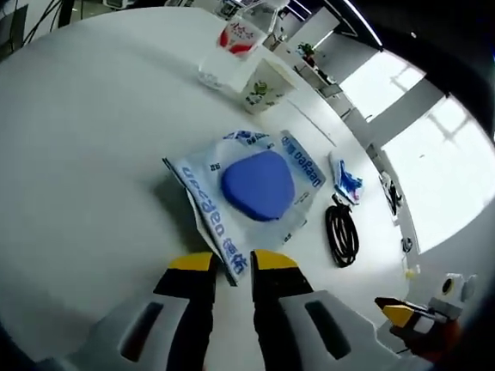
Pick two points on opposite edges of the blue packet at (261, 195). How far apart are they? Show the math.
Actual size ≈ 7.1 cm
Edge pixels: (246, 157), (271, 220)
Size in the image = √((271 − 246)² + (220 − 157)²) = 68 px
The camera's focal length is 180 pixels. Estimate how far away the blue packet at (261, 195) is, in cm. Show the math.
Depth = focal length × actual size ÷ size in the image = 180 × 7.1 ÷ 68 = 18.8 cm
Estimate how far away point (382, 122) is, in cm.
225.2
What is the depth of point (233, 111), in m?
0.25
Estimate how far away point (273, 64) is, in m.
0.25
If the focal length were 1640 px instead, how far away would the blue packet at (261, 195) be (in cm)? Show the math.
Depth = focal length × actual size ÷ size in the image = 1640 × 7.1 ÷ 68 = 171.2 cm
